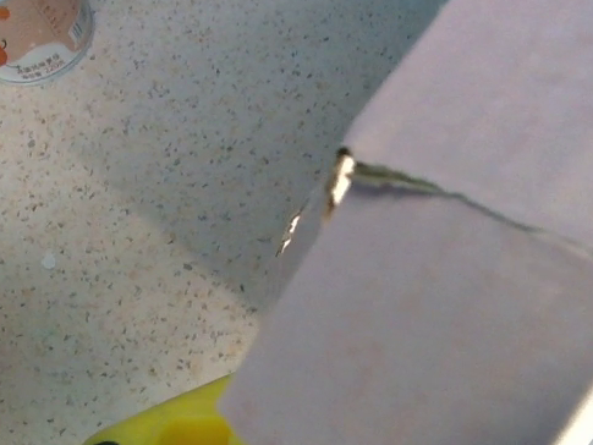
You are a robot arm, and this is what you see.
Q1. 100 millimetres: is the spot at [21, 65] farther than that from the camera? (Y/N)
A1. Y.

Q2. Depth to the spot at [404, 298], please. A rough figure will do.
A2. That's 4 centimetres.

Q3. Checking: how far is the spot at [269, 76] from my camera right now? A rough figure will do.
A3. The depth is 27 centimetres.

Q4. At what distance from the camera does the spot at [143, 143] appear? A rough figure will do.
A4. 26 centimetres, roughly.

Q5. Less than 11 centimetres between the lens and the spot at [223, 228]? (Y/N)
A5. N.

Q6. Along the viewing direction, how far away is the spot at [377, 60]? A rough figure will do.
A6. Around 27 centimetres.

